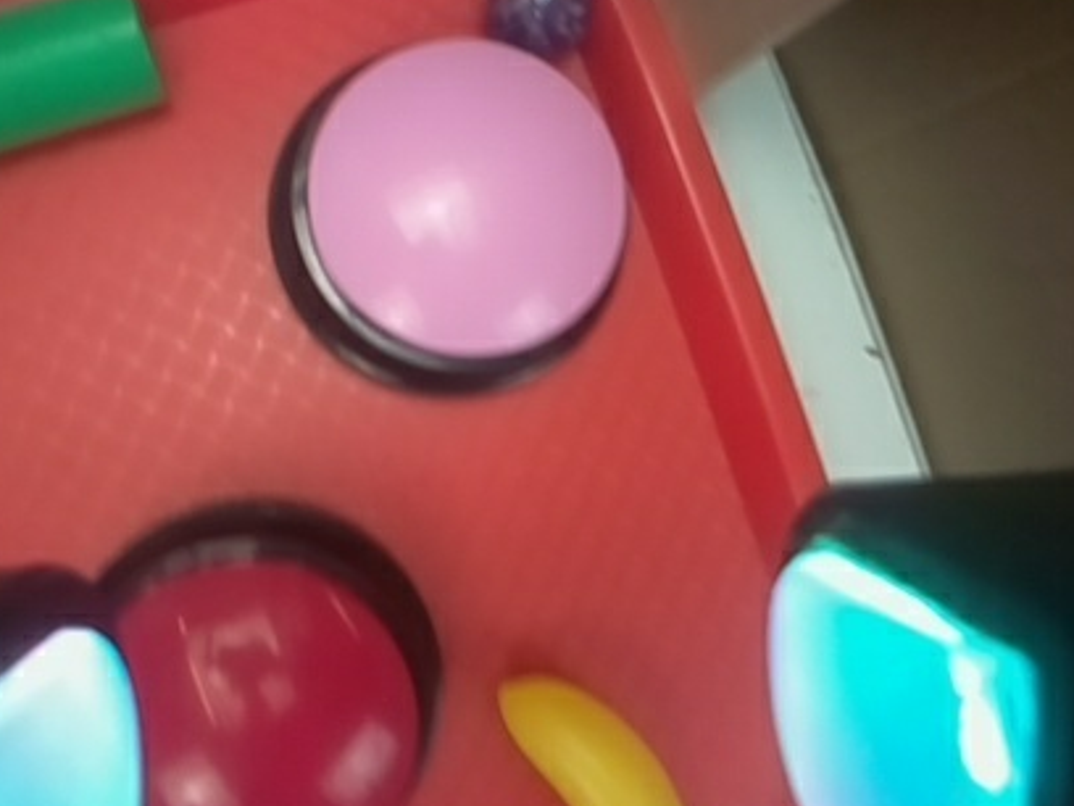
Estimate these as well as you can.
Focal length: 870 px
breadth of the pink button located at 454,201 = 7.2 centimeters.
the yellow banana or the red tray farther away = The red tray.
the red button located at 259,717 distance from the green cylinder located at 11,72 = 14.3 centimeters.
